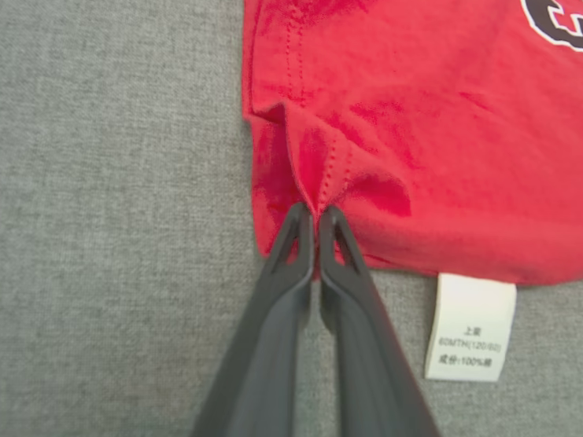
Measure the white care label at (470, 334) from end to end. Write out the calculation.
Actual size ≈ 3.2 cm
Opposite edges: (463, 380), (479, 279)
Size in pixels = sqrt((479 - 463)^2 + (380 - 279)^2) = 102 px
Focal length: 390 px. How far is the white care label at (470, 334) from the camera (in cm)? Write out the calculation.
Distance = focal length * actual size / size in pixels = 390 * 3.2 / 102 = 12.2 cm
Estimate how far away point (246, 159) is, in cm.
11.8
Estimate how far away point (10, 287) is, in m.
0.09
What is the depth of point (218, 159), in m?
0.12
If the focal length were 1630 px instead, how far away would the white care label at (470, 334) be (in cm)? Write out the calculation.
Distance = focal length * actual size / size in pixels = 1630 * 3.2 / 102 = 51.1 cm
